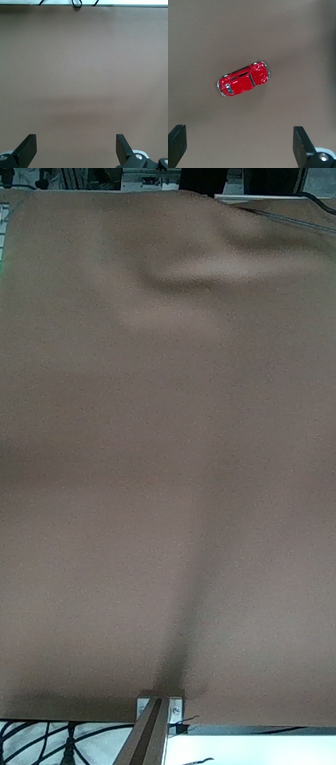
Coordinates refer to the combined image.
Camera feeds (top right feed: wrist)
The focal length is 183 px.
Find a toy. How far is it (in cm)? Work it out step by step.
Position in the image: (243, 79)
Opposite edges: (219, 89), (267, 69)
Span in pixels = √((267 − 219)² + (89 − 69)²) = 52 px
True span ≈ 11.1 cm
Depth = focal length × true span ÷ span in pixels = 183 × 11.1 ÷ 52 = 39.1 cm
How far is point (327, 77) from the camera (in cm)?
43.0
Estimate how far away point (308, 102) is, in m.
0.440
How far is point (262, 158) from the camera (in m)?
0.460
